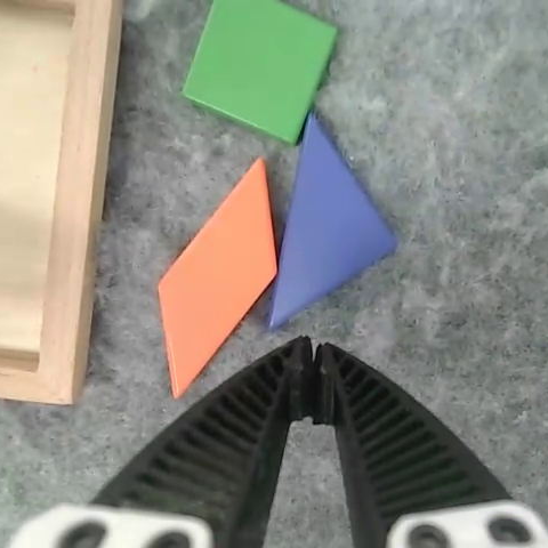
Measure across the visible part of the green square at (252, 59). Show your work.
Real size ≈ 3.7 cm
Endpoints: (200, 38), (318, 86)
Apparent size = √((318 - 200)² + (86 - 38)²) = 127 px
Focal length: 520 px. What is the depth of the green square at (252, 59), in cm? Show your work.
Distance = focal length × real size / apparent size = 520 × 3.7 / 127 = 15.1 cm
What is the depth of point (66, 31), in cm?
15.1
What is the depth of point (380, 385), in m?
0.111
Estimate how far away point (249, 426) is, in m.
0.099
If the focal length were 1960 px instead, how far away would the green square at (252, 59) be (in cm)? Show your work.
Distance = focal length × real size / apparent size = 1960 × 3.7 / 127 = 57.1 cm
